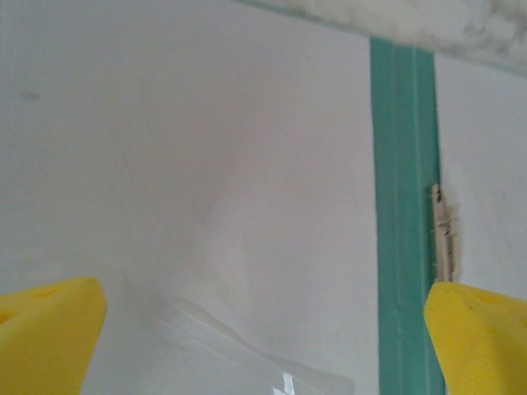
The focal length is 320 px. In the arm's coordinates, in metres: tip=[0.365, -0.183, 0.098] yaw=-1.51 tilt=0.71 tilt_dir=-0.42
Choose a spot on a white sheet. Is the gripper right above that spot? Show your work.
White sheet: at (205, 164)
Where the gripper would land: (207, 265)
Offset right in the image ~ -0.003 m
Offset up in the image ~ 0.056 m
Image right, in the arm's axes = (cos(yaw), sin(yaw)) = (cos(-1.51), sin(-1.51)) = (0.061, -0.998)
Image up, in the arm's axes = (-sin(yaw), cos(yaw)) = (0.998, 0.061)
Move = offset right * image right + offset up * image up = -0.003 * (0.061, -0.998) + 0.056 * (0.998, 0.061) = (0.056, 0.006) m
New position = tip + move = (0.365, -0.183) + (0.056, 0.006) = (0.421, -0.177) m
Distance to move = sqrt(0.056**2 + 0.006**2) = 0.056 m
Lined up (within 0.02 m)? 0.056 >= 0.02, so no
